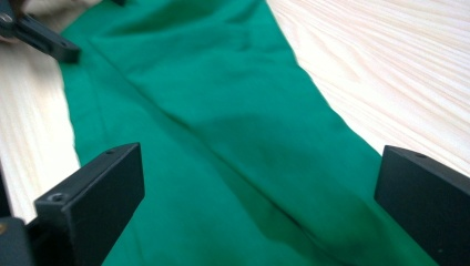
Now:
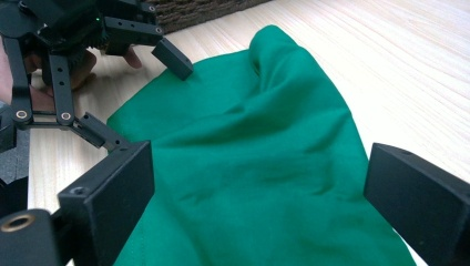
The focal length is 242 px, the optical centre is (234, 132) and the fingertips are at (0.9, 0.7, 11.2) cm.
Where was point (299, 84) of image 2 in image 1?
out of view
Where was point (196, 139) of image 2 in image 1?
[132, 26]
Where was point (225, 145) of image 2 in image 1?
[160, 31]
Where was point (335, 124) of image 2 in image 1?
[250, 4]
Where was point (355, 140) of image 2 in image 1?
[268, 15]
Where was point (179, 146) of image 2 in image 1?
[119, 36]
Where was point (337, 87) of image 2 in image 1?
out of view
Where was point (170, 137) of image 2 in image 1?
[109, 29]
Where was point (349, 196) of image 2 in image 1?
[264, 49]
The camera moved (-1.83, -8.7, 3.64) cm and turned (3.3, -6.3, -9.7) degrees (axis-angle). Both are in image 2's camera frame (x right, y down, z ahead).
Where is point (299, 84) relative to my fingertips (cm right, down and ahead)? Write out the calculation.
In image 1: out of view, so can't triangulate
Estimated depth ≈ 17.9 cm
Right of the camera = (x - centre x) × depth / focal length = (299 - 234) × 17.9 / 242 = 4.8 cm
Down from the camera = (y - centre y) × depth / focal length = (84 - 132) × 17.9 / 242 = -3.6 cm
Offset = (right, down, depth) - fingertips = (4.8, -3.6, 17.9) - (0.9, 0.7, 11.2) = (3.9, -4.3, 6.7) cm
Between the fingers? no
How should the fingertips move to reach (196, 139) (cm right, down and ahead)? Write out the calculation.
In image 1: (132, 26)
Lens distortion: small
Corrected for the turn = (132, 26) rotated by (-3.3, 6.3, 9.7) degrees = (181, 33)
Parallax in y = 33 - 139 = -106 px
Pixels from centre = 33 - 132 = -99 px
Depth = (focal length × move down - pixels from centre × move ahead) / parallax = (242 × (-8.7) - (-99) × 3.64) / (-106) = (-2105.4 - (-360.36)) / (-106) = -1745.04 / (-106) = 16.5 cm
Right of the camera = (x - centre x) × depth / focal length = (196 - 234) × 16.5 / 242 = -2.6 cm
Down from the camera = (y - centre y) × depth / focal length = (139 - 132) × 16.5 / 242 = 0.5 cm
Offset = (right, down, depth) - fingertips = (-2.6, 0.5, 16.5) - (0.9, 0.7, 11.2) = (-3.5, -0.2, 5.3) cm
Between the fingers? no
